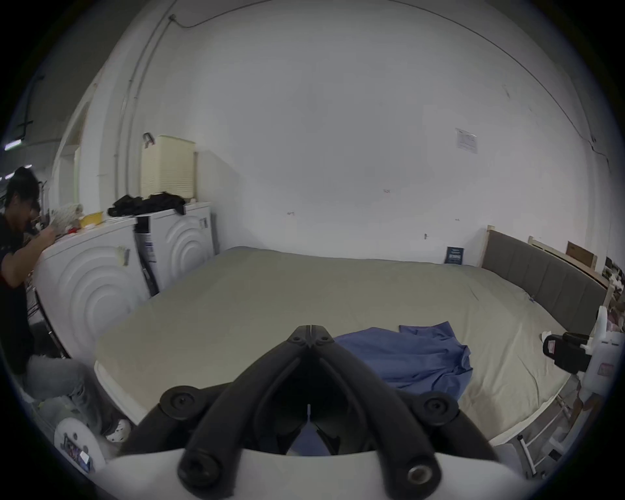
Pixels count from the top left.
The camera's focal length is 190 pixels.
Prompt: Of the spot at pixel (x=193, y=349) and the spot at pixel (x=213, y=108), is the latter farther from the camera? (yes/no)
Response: yes

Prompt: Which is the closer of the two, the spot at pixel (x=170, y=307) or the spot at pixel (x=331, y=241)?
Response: the spot at pixel (x=170, y=307)

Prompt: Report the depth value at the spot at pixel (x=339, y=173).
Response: roughly 1.139 meters

